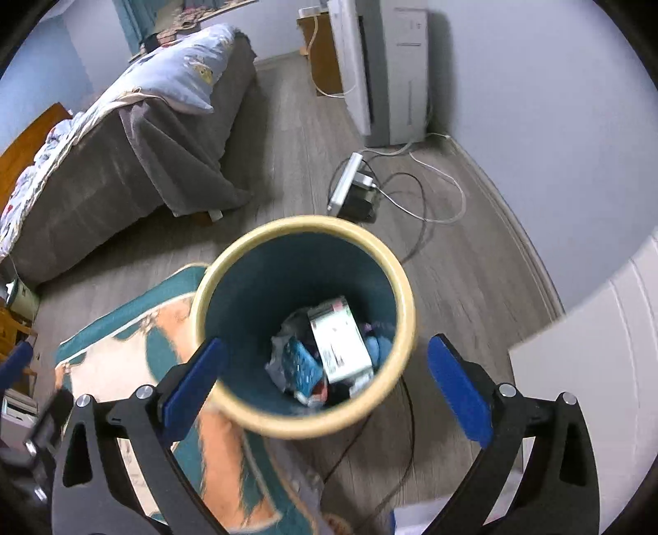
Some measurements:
Tell me how far it is between the blue packet at pixel <302, 364> and the power strip at pixel <350, 185>. (Unit: m) 0.462 m.
Compute the depth of the blue packet at pixel <302, 364> in camera coordinates. (Unit: m) 0.384 m.
Give the depth of the power strip at pixel <350, 185> relative to the camera. (Unit: m) 0.639 m.
Let me know the depth of the patterned rug at pixel <123, 350>. (Unit: m) 0.303 m.
Seen from the camera, which is farther off, the white box at pixel <339, 342> or the round bin at pixel <304, 226>? The white box.
Which has the larger distance to the camera, the spot at <235, 343> or the spot at <202, 129>? The spot at <202, 129>.
